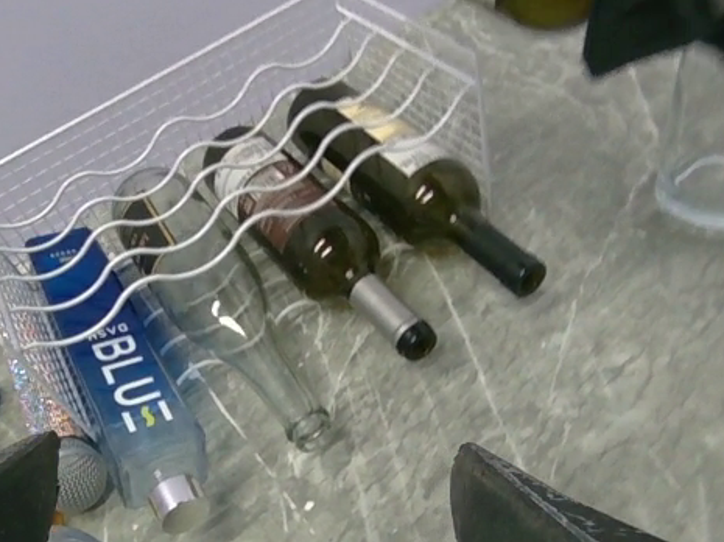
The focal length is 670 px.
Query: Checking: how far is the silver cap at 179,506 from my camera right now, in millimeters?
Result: Somewhere near 416 millimeters.
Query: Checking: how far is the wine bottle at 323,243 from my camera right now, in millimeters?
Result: Somewhere near 507 millimeters.
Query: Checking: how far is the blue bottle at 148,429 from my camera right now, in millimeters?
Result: Somewhere near 435 millimeters.
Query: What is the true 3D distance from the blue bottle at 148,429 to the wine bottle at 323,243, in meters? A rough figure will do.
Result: Looks like 0.19 meters.
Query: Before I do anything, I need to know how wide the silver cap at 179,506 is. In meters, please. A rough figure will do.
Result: Somewhere near 0.03 meters.
